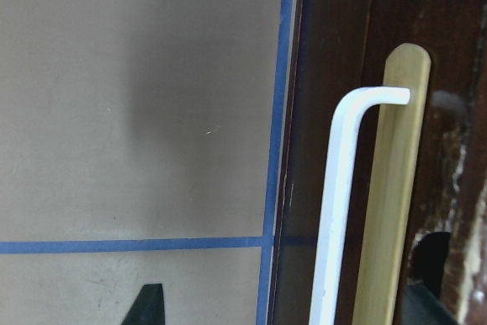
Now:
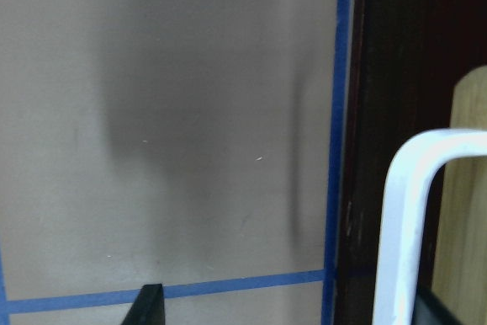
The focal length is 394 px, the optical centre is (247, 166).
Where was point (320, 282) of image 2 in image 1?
[259, 248]
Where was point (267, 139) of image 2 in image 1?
[217, 116]
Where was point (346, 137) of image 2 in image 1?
[285, 120]
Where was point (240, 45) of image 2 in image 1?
[195, 34]
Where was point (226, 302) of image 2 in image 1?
[174, 259]
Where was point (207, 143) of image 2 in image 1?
[163, 115]
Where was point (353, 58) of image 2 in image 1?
[293, 52]
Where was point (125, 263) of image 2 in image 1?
[86, 216]
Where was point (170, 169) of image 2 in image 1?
[130, 136]
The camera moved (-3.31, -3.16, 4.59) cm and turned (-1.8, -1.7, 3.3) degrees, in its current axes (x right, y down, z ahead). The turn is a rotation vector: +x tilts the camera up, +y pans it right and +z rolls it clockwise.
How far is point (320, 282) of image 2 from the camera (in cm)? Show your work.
Match in image 1: (259, 248)
Lens distortion: small
With the camera's turn undone = (259, 248) rotated by (1.8, 1.7, -3.3) degrees = (275, 234)
Parallax in y = 234 − 282 = -48 px
Pixels from centre = 234 − 166 = 68 px
Depth = (focal length × move down − pixels from centre × move ahead) ÷ parallax = (394 × (-3.16) − 68 × 4.59) ÷ (-48) = (-1245.04 − 312.12) ÷ (-48) = -1557.16 ÷ (-48) = 32.4 cm
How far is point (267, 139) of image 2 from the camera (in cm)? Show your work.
Match in image 1: (217, 116)
Lens distortion: small
With the camera's turn undone = (217, 116) rotated by (1.8, 1.7, -3.3) degrees = (225, 105)
Parallax in x = 225 − 267 = -42 px
Pixels from centre = 225 − 247 = -22 px
Depth = (focal length × move right − pixels from centre × move ahead) ÷ parallax = (394 × (-3.31) − (-22) × 4.59) ÷ (-42) = (-1304.14 − (-100.98)) ÷ (-42) = -1203.16 ÷ (-42) = 28.6 cm
